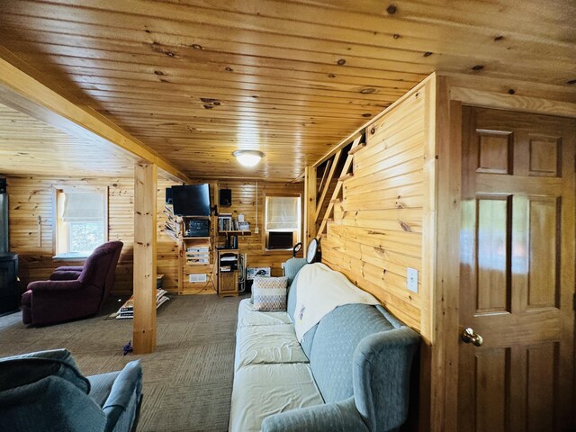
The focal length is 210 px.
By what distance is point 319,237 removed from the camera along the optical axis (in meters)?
2.88

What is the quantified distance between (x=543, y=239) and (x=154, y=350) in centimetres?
346

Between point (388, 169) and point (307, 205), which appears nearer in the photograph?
point (388, 169)

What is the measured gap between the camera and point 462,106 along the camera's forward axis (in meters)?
1.11

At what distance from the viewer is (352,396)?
108 centimetres

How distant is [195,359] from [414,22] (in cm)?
303

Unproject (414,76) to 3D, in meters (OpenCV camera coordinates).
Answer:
(0.65, -0.72, 1.11)

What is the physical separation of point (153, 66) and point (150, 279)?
216 cm

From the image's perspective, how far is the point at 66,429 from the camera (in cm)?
76

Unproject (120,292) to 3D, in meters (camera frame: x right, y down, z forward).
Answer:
(-3.32, 1.50, 4.23)

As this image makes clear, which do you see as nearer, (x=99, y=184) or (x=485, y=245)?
(x=485, y=245)

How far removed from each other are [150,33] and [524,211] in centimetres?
198

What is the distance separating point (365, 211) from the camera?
5.68 ft

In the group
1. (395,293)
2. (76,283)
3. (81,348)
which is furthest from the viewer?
(76,283)

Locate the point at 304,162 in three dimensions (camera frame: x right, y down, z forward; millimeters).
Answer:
(239, -768, 3072)

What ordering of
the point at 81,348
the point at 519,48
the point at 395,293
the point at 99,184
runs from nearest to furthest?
the point at 519,48, the point at 395,293, the point at 81,348, the point at 99,184

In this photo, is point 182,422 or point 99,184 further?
point 99,184

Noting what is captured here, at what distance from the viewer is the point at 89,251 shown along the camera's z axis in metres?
4.30

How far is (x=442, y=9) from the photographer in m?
0.74

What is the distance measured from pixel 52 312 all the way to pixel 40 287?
386 mm

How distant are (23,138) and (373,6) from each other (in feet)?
10.9

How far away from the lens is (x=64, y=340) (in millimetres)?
2623

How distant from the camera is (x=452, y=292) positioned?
1.06 meters
